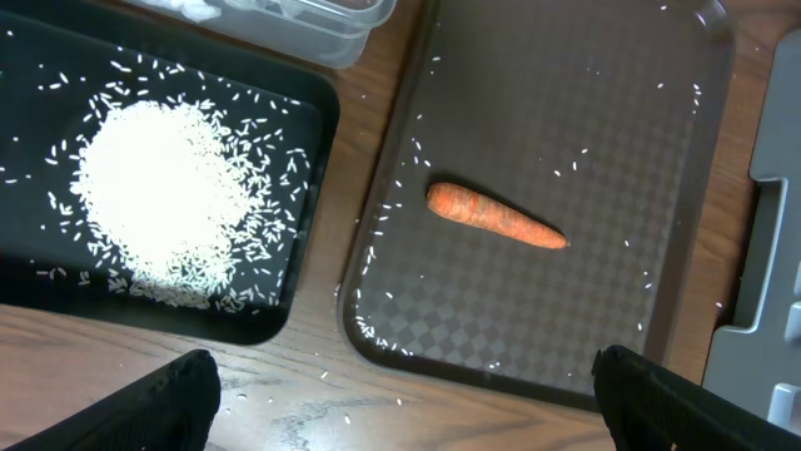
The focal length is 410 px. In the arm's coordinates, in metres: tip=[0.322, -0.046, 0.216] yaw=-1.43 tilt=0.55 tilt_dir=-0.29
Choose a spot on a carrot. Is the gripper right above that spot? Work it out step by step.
Carrot: at (466, 207)
Going straight down, the gripper lands at: (329, 281)
Error right in the picture ≈ 0.099 m
Error up in the picture ≈ 0.058 m
Picture right, in the arm's axes = (cos(yaw), sin(yaw)) = (cos(-1.43), sin(-1.43)) = (0.140, -0.990)
Picture up, in the arm's axes = (-sin(yaw), cos(yaw)) = (0.990, 0.140)
Move = error right * picture right + error up * picture up = 0.099 * (0.140, -0.990) + 0.058 * (0.990, 0.140) = (0.071, -0.090) m
Target = tip + move = (0.322, -0.046) + (0.071, -0.090) = (0.393, -0.136) m
Distance to move = sqrt(0.071^2 + (-0.090)^2) = 0.115 m
Lined up (within 0.02 m)? 0.115 >= 0.02, so no
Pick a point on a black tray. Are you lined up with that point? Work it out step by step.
Black tray: at (76, 35)
Going straight down, the gripper lands at: (329, 281)
Error right in the picture ≈ -0.175 m
Error up in the picture ≈ 0.170 m
Picture right, in the arm's axes = (cos(yaw), sin(yaw)) = (cos(-1.43), sin(-1.43)) = (0.140, -0.990)
Picture up, in the arm's axes = (-sin(yaw), cos(yaw)) = (0.990, 0.140)
Move = error right * picture right + error up * picture up = -0.175 * (0.140, -0.990) + 0.170 * (0.990, 0.140) = (0.144, 0.197) m
Target = tip + move = (0.322, -0.046) + (0.144, 0.197) = (0.466, 0.151) m
Distance to move = sqrt(0.144^2 + 0.197^2) = 0.244 m
Lined up (within 0.02 m)? 0.244 >= 0.02, so no
